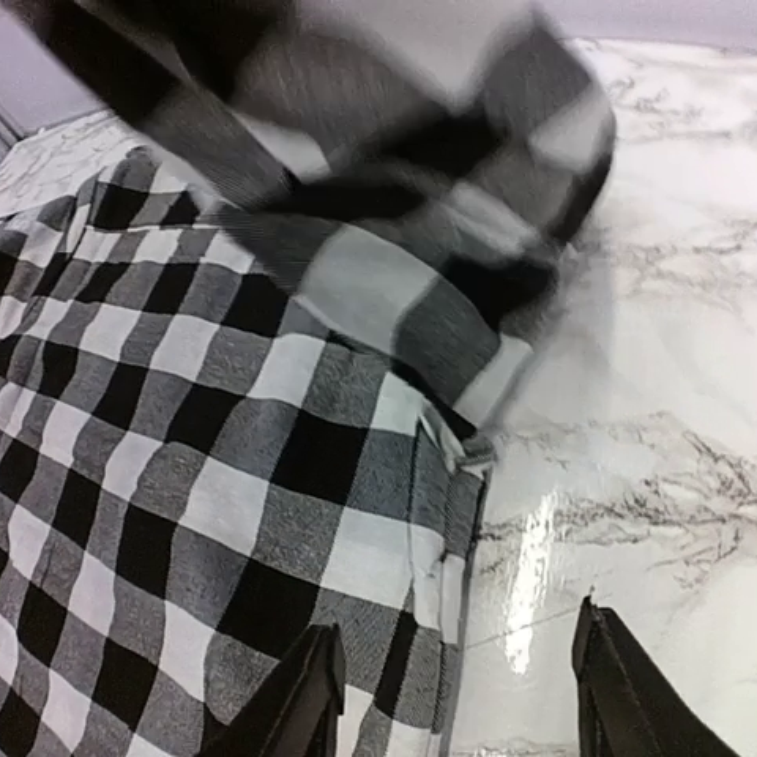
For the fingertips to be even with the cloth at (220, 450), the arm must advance 156mm.
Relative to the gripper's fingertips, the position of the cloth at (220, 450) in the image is higher.
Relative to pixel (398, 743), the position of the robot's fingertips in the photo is higher.
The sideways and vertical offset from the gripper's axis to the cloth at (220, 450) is 112mm left and 61mm down.
